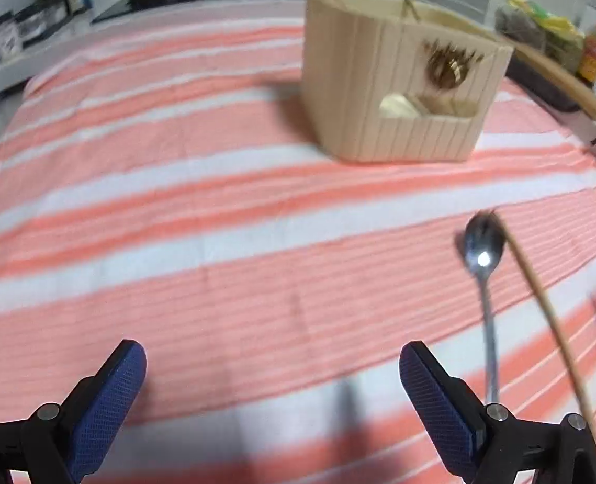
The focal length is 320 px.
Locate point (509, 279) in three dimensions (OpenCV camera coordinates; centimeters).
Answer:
(15.5, 2.5, 19.8)

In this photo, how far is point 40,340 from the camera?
144mm

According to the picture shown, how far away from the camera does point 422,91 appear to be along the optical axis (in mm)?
211

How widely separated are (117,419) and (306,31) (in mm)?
305

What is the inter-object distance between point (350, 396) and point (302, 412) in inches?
1.01

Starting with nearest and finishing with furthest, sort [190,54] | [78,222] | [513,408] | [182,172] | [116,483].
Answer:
1. [116,483]
2. [513,408]
3. [78,222]
4. [182,172]
5. [190,54]

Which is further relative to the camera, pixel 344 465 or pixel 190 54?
pixel 190 54

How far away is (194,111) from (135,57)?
0.25 meters

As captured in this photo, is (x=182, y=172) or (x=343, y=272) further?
(x=182, y=172)

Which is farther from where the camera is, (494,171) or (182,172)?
(494,171)

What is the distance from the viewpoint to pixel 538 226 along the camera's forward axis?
0.780 feet

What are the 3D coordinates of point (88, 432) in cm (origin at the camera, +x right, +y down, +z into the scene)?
(-5.4, 4.9, 6.0)

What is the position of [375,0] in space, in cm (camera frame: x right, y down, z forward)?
(8.3, -24.1, 25.1)

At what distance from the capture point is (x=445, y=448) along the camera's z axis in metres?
0.07

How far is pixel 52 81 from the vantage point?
1.259 feet

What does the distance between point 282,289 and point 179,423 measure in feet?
0.31

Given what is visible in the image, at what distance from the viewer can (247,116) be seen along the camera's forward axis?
29.3cm

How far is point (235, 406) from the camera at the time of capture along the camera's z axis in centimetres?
14.0

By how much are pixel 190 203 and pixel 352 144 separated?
13.2 centimetres

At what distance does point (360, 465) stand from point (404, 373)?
0.06 m

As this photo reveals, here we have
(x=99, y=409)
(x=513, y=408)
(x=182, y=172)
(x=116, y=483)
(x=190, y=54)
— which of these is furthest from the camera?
(x=190, y=54)

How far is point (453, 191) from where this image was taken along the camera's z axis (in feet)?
0.82

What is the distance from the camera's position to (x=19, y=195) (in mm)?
215
